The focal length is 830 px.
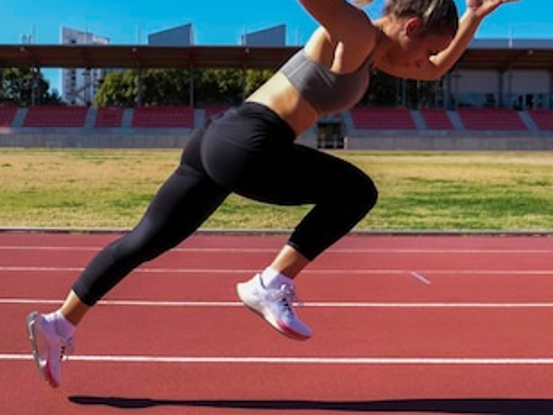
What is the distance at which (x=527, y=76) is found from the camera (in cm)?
6445

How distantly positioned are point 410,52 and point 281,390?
1.67 metres

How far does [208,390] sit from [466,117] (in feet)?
197

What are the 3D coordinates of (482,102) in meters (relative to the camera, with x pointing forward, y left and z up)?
(64.46, -15.33, 7.89)

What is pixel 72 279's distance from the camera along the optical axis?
276 inches

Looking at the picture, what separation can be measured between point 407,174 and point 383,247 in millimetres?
17201

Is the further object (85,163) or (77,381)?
(85,163)

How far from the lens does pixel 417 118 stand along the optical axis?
6084 centimetres

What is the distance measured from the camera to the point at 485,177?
80.3ft

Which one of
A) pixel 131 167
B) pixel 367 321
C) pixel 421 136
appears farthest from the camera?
pixel 421 136

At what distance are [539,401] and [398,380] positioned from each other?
66 centimetres

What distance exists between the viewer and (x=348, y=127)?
58.3 meters

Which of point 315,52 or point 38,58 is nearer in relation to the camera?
point 315,52

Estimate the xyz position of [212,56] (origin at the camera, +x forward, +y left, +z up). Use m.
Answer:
(56.89, 4.43, 10.39)

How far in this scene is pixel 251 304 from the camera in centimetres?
382

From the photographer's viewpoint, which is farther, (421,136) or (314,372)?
(421,136)

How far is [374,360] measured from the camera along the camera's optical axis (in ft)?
15.2

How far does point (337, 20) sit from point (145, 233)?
3.84 ft

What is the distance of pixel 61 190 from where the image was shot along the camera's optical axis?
1742 centimetres

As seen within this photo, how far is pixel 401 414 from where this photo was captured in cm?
371

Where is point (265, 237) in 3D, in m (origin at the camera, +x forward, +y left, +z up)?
(10.35, 0.14, -0.36)

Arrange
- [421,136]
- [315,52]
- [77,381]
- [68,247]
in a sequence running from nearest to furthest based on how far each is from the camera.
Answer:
1. [315,52]
2. [77,381]
3. [68,247]
4. [421,136]

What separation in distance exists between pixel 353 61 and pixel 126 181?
1802 cm
